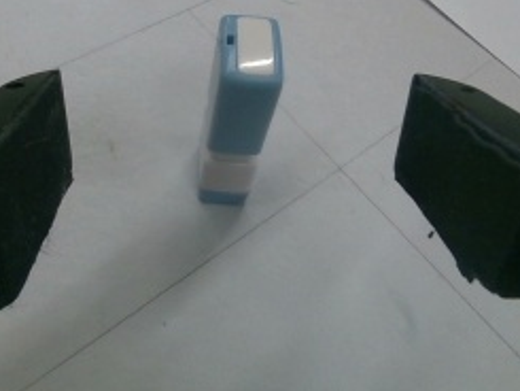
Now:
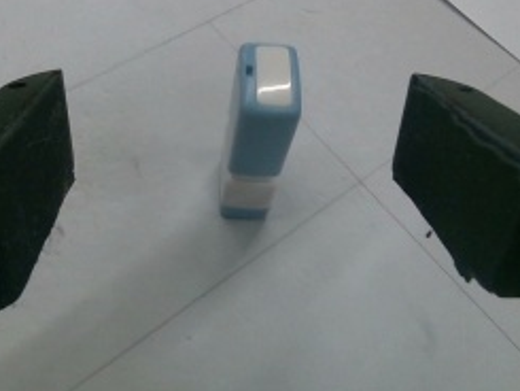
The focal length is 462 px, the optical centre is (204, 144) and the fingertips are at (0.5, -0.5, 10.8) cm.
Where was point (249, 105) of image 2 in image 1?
[230, 74]
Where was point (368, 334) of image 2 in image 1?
[348, 320]
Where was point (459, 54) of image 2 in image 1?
[436, 47]
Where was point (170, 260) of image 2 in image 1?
[147, 244]
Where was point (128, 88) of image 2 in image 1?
[105, 72]
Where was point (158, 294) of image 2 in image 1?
[133, 279]
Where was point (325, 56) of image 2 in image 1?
[304, 47]
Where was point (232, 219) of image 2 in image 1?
[211, 204]
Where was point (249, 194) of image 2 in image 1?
[228, 175]
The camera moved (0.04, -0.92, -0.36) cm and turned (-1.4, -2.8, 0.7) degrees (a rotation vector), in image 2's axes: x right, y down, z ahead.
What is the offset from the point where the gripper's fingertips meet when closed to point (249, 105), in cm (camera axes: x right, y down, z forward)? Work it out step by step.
Same point in image 1: (230, 74)
Lens distortion: small
Without the rotation = (230, 74) rotated by (1.4, 2.8, -0.7) degrees = (252, 62)
Disparity in y = 62 - 105 = -43 px
Pixels from centre = 62 - 144 = -82 px
Depth = (focal length * move down - pixels from centre * move ahead) / disparity = (462 * (-0.92) - (-82) * (-0.36)) / (-43) = (-425.04 - 29.52) / (-43) = -454.56 / (-43) = 10.6 cm
Right of the camera = (x - centre x) * depth / focal length = (249 - 204) * 10.6 / 462 = 1.0 cm
Down from the camera = (y - centre y) * depth / focal length = (105 - 144) * 10.6 / 462 = -0.9 cm
From the fingertips = (right, down, depth) - fingertips = (1.0, -0.9, 10.6) - (0.5, -0.5, 10.8) = (0.5, -0.4, -0.2) cm
If I closed now, would that point be between the fingertips? yes
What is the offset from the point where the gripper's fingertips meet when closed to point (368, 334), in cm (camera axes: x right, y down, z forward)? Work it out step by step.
Same point in image 1: (348, 320)
Lens distortion: small
Without the rotation = (348, 320) rotated by (1.4, 2.8, -0.7) degrees = (374, 308)
Disparity in y = 308 - 334 = -26 px
Pixels from centre = 308 - 144 = 164 px
Depth = (focal length * move down - pixels from centre * move ahead) / disparity = (462 * (-0.92) - 164 * (-0.36)) / (-26) = (-425.04 - (-59.04)) / (-26) = -366 / (-26) = 14.1 cm
Right of the camera = (x - centre x) * depth / focal length = (368 - 204) * 14.1 / 462 = 5.0 cm
Down from the camera = (y - centre y) * depth / focal length = (334 - 144) * 14.1 / 462 = 5.8 cm
From the fingertips = (right, down, depth) - fingertips = (5.0, 5.8, 14.1) - (0.5, -0.5, 10.8) = (4.5, 6.3, 3.3) cm
If I closed now, would that point be between the fingertips? no
